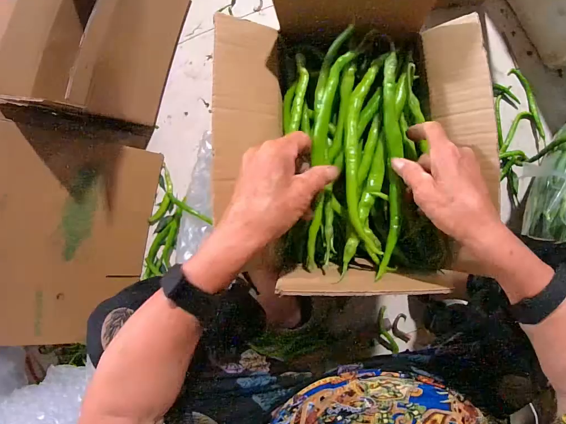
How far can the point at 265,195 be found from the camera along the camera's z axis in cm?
27.5

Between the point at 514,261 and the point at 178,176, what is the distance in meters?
0.663

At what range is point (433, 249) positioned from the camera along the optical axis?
1.154 ft

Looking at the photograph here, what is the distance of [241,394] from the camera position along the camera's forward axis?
0.377 meters

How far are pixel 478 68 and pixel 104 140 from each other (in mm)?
645

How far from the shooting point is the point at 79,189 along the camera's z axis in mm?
583

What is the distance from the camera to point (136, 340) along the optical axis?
23.2 centimetres

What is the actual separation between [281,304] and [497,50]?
74.4 cm

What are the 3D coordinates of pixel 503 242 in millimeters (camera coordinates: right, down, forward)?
(178, 26, 235)

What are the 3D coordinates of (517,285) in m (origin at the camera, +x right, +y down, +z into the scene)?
(0.198, 0.065, 0.235)

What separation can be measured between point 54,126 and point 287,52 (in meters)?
0.461

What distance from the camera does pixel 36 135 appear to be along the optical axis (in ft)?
1.659

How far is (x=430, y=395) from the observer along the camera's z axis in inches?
13.24

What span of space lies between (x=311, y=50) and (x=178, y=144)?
1.445 feet

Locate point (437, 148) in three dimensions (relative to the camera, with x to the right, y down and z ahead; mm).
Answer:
(141, -57, 286)

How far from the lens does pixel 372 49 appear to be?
367 mm

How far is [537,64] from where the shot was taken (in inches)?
23.71
